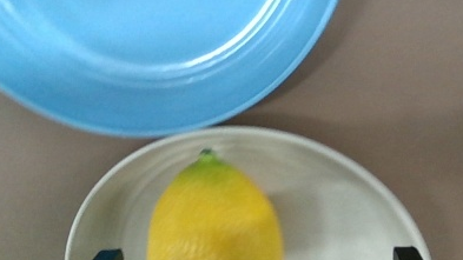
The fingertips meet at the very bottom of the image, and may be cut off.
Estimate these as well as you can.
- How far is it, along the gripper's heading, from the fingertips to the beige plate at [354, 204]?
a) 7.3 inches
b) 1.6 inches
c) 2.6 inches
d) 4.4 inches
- c
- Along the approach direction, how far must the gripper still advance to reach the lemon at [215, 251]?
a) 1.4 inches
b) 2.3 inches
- a
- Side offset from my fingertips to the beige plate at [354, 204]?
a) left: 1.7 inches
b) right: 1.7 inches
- b
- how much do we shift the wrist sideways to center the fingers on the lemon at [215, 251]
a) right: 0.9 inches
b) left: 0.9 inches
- b
